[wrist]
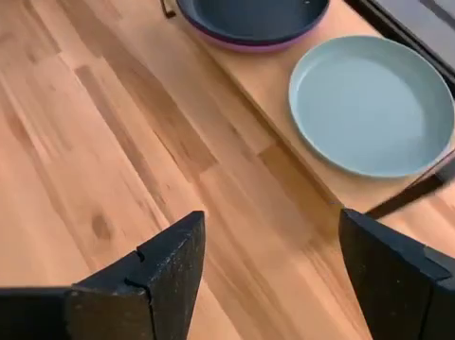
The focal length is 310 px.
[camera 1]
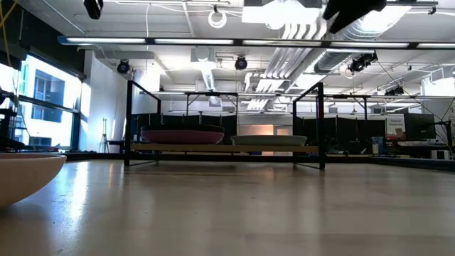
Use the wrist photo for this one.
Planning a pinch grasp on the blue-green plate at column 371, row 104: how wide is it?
17.8 centimeters
